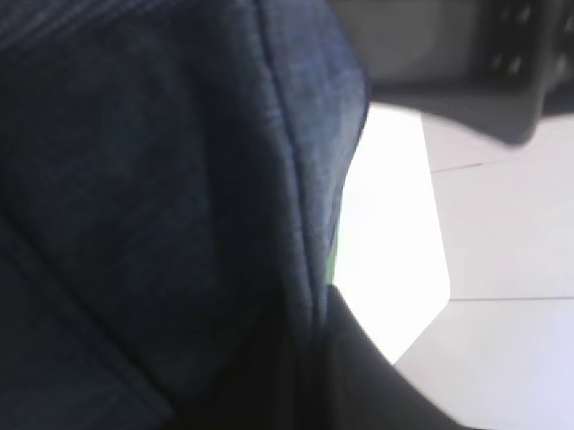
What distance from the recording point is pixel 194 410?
7.1 cm

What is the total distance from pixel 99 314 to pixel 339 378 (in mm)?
71

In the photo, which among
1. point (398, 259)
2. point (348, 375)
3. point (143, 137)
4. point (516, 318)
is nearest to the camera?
point (348, 375)

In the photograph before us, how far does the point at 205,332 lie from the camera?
0.124 metres

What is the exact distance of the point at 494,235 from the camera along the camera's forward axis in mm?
997

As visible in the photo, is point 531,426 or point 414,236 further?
point 531,426

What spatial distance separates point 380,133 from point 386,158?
33 millimetres

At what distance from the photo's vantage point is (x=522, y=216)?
955mm

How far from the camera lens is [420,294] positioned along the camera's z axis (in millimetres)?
670

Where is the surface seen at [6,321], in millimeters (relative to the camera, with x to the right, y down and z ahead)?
(-67, 25, 121)

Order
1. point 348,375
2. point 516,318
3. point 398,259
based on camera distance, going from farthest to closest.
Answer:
point 516,318 → point 398,259 → point 348,375

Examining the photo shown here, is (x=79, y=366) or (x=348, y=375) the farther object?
(x=79, y=366)

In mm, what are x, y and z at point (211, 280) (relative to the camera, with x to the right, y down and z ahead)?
(-19, 17, 124)

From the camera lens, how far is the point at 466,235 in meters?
1.029

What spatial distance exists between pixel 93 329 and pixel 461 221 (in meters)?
1.000

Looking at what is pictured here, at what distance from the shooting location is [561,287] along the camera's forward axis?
3.078 feet

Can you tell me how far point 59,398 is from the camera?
12.2 centimetres

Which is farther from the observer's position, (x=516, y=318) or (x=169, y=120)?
(x=516, y=318)

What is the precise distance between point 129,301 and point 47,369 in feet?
0.080

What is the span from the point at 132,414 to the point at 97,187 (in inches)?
2.18

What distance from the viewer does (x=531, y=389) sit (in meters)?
1.016

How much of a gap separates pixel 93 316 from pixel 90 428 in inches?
1.04

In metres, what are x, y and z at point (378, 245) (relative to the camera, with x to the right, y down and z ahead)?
(0.108, 0.036, 0.579)
